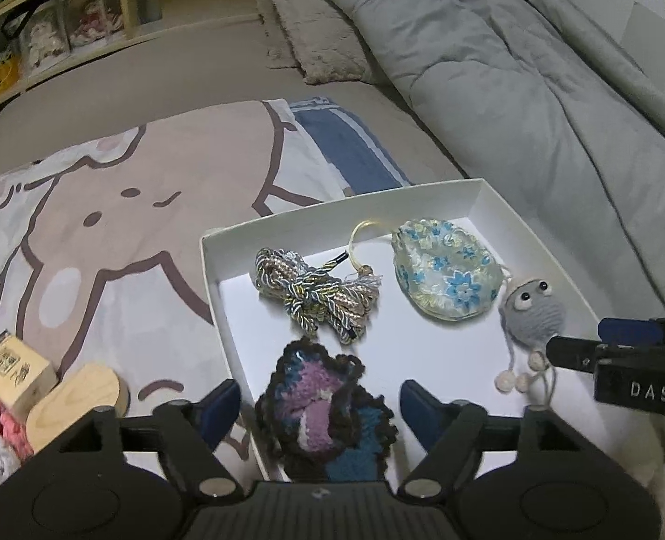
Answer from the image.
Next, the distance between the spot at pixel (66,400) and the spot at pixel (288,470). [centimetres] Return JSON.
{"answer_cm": 16.4}
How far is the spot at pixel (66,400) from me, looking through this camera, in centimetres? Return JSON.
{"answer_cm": 17.5}
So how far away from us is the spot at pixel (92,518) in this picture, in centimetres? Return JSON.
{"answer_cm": 3.8}
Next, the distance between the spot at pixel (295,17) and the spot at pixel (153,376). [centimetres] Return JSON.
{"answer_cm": 65.6}
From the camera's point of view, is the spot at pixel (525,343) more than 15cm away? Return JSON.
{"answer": true}
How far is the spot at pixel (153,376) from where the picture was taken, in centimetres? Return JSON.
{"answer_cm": 21.7}
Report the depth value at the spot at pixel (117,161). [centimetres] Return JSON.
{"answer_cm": 35.1}
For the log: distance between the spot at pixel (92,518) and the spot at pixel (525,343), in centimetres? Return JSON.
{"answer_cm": 28.5}
